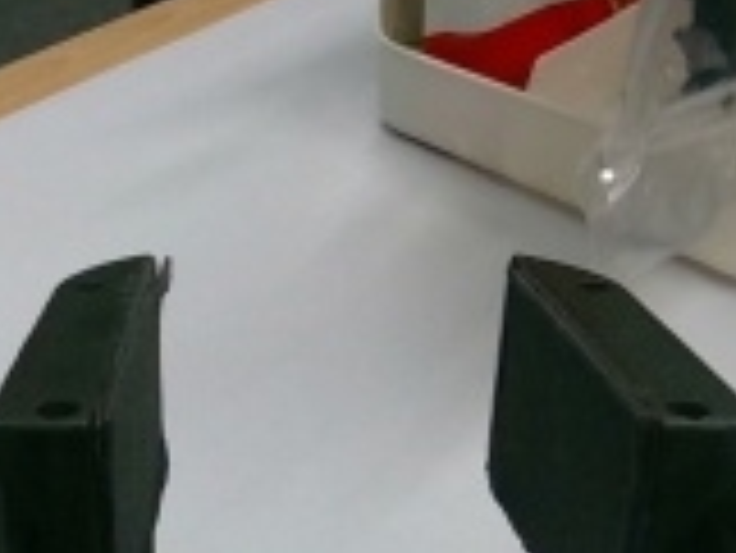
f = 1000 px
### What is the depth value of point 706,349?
41.3cm.

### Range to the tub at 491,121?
47.6cm.

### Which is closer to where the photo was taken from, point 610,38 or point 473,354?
Point 473,354.

